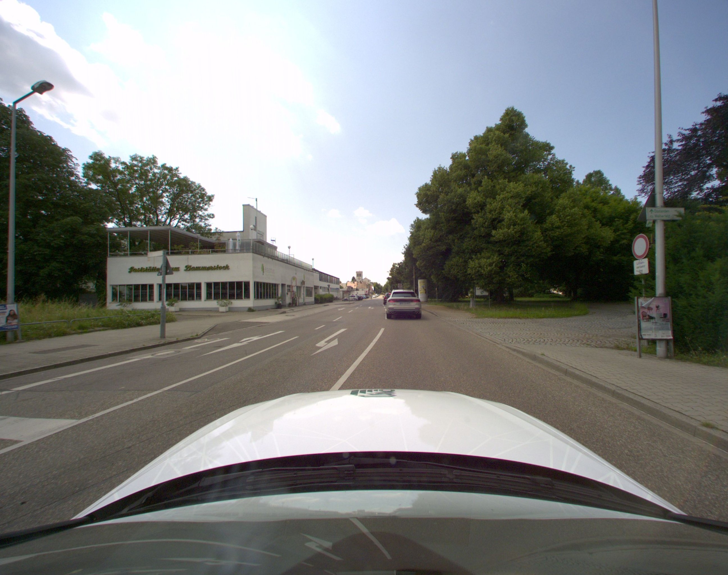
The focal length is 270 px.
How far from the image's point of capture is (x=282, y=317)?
1947 centimetres

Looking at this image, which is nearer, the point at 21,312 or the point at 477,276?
the point at 21,312

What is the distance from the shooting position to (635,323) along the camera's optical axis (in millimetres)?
5655

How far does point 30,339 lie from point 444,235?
23.5m

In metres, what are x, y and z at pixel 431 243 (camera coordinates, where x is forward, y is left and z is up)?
(22.36, -5.11, 3.46)

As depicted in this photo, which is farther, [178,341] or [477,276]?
[477,276]

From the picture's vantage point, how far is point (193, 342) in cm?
957

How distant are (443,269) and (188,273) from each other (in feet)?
74.0

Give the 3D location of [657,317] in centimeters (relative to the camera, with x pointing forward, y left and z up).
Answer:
(571, -605, -65)

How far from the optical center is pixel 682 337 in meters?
5.66

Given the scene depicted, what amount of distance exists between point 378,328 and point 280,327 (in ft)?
17.0

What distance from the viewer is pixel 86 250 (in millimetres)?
24478

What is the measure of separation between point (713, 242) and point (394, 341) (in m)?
7.41

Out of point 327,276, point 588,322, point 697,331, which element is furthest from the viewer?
point 327,276

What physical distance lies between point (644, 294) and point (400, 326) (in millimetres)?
7643

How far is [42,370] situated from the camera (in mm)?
6243

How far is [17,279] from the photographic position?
9.49 meters

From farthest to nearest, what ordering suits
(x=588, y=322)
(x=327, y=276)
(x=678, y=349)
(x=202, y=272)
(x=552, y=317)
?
(x=327, y=276), (x=202, y=272), (x=552, y=317), (x=588, y=322), (x=678, y=349)

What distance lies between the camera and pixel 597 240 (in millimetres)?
20355

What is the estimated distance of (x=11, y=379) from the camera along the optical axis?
5.63m

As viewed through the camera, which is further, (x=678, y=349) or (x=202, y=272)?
(x=202, y=272)

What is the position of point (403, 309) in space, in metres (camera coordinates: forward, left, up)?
(14.60, -1.84, -1.24)

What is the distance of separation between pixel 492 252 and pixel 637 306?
14.7m
